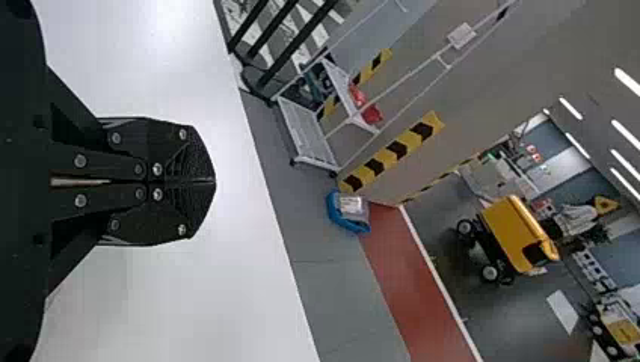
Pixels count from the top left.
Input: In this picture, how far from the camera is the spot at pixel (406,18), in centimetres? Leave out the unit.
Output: 220
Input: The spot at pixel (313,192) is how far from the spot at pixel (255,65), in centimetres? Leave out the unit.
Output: 107
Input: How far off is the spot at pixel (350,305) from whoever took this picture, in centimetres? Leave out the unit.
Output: 172
